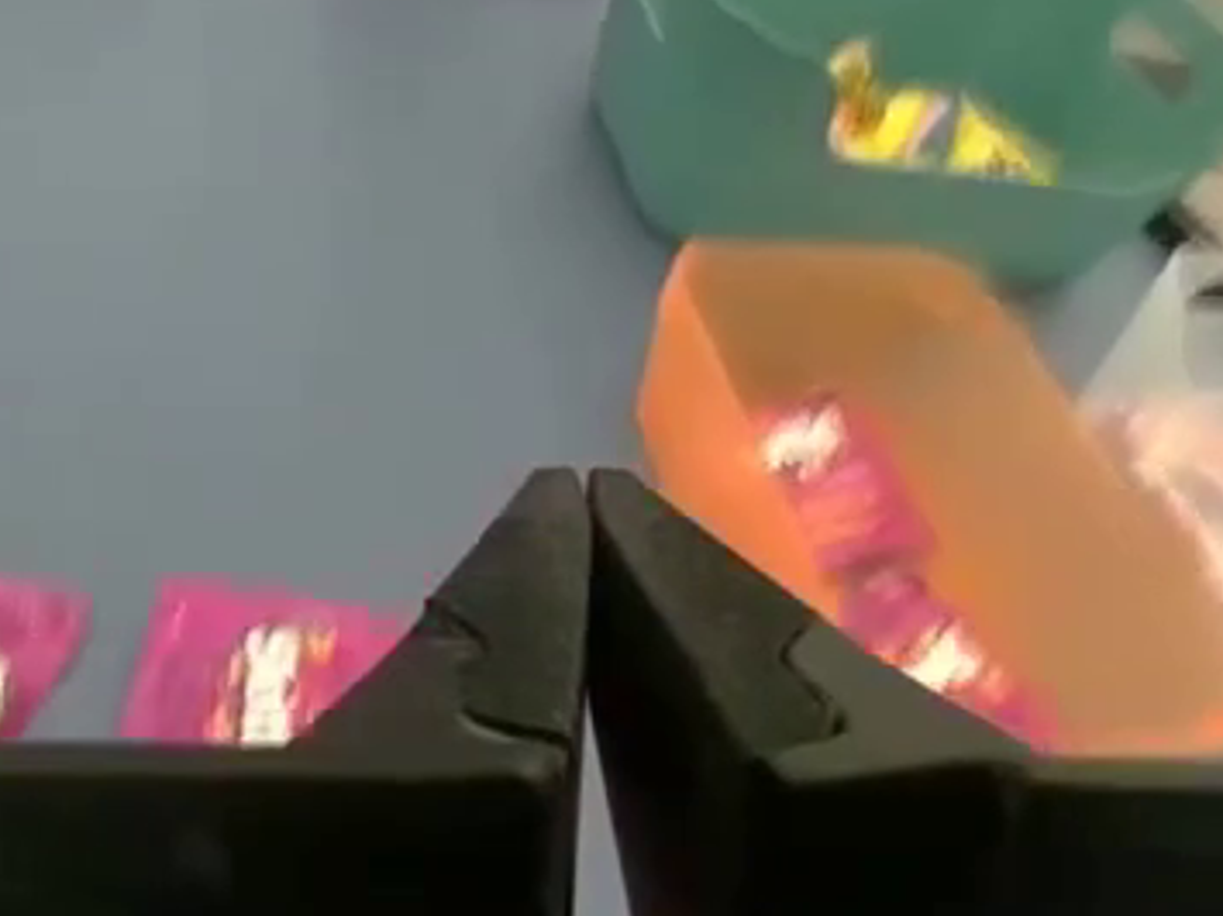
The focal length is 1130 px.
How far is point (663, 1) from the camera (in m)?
0.450
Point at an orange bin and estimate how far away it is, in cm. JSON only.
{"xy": [859, 325], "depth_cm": 42.1}
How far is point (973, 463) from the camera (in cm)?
40.0
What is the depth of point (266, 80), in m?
0.498
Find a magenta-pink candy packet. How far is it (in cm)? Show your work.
Location: (835, 470)
Edges: (796, 404), (884, 564)
Span in pixels = √((884 - 796)² + (564 - 404)²) = 183 px
Real span ≈ 6.5 cm
Depth = focal length × real span / span in pixels = 1130 × 6.5 / 183 = 40.1 cm
